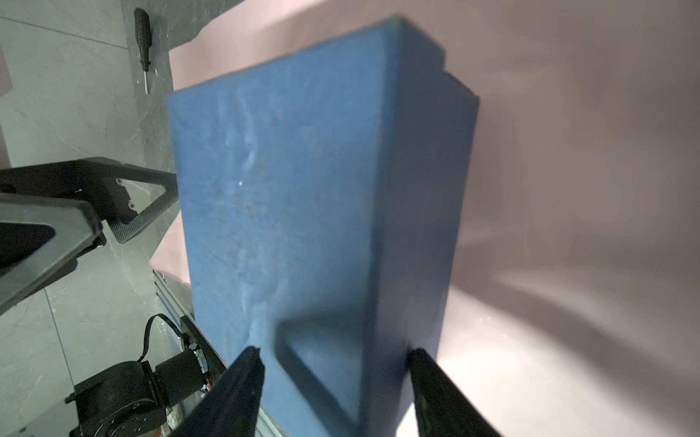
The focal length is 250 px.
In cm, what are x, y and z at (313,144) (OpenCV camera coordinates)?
(-0.6, -1.9, 6.7)

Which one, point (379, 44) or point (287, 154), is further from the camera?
point (287, 154)

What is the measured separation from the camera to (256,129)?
81 mm

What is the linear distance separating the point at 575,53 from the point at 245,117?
0.11 metres

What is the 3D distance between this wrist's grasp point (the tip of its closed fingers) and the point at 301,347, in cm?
1.7

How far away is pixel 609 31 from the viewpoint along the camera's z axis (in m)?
0.07

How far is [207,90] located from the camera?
9.6cm

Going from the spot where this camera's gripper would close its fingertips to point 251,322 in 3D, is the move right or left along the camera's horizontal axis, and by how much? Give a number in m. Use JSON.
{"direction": "left", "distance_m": 0.035}

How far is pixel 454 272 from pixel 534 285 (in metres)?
0.03

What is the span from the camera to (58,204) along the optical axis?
112 millimetres

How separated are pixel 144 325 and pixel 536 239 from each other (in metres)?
0.81

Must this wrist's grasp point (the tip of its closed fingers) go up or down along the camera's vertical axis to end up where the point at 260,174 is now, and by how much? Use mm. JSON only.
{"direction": "up", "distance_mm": 65}

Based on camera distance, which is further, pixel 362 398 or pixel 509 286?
pixel 509 286

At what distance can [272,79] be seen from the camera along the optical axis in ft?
0.24

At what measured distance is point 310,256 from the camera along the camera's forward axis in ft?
0.24

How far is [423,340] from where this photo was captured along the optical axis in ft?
0.32

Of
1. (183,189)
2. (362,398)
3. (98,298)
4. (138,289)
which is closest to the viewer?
(362,398)

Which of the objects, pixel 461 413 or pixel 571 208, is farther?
pixel 571 208

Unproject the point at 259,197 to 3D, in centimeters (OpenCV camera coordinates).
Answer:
(-2.7, -0.7, 8.6)

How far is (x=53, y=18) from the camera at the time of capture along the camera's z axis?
0.42 m

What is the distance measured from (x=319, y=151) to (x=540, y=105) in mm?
82

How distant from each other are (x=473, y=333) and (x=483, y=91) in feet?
0.33

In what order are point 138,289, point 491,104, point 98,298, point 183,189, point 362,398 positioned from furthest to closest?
point 138,289, point 98,298, point 183,189, point 491,104, point 362,398

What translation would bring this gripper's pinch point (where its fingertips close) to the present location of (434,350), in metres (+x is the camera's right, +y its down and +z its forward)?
(0.049, 0.009, 0.024)

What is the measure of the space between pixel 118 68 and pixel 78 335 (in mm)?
536

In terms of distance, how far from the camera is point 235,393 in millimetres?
71

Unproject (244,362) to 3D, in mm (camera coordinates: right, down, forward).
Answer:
(-31, 45, 83)
